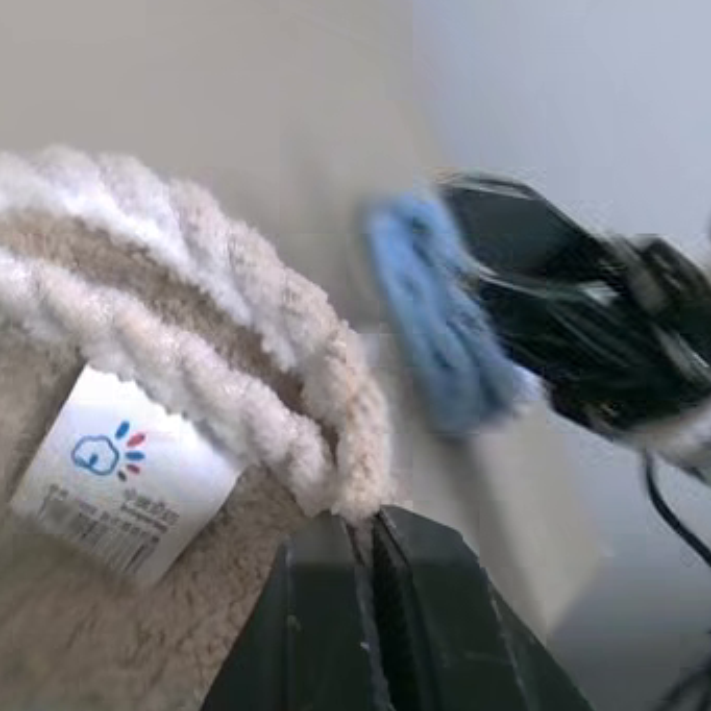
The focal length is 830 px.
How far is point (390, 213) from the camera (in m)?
0.47
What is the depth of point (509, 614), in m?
0.07
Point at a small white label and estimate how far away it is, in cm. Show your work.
Pixel: (124, 474)
Edge pixels: (49, 433), (205, 526)
Size in the image = sqrt((205 - 49)^2 + (526 - 433)^2) = 182 px
Real size: about 2.6 cm
Distance from the camera = focal length * real size / size in the image = 830 * 2.6 / 182 = 11.9 cm
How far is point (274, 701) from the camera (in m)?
0.07
